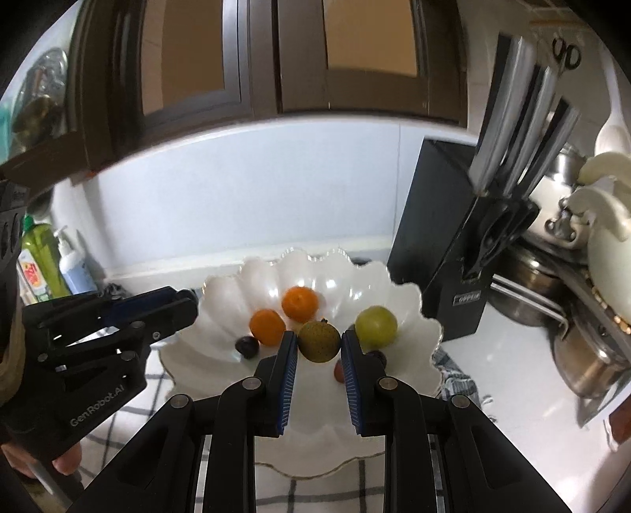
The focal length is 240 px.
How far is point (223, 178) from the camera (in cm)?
31.5
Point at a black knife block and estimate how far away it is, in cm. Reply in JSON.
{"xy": [437, 234], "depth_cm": 22.3}
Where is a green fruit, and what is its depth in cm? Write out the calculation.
Position in the image: (375, 324)
Edge pixels: (368, 307), (384, 346)
Span in pixels = √((384 − 368)² + (346 − 307)²) = 42 px
True span ≈ 4.6 cm
Depth = focal length × true span ÷ span in pixels = 240 × 4.6 ÷ 42 = 26.3 cm
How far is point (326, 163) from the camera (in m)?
0.324
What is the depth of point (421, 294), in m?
0.261
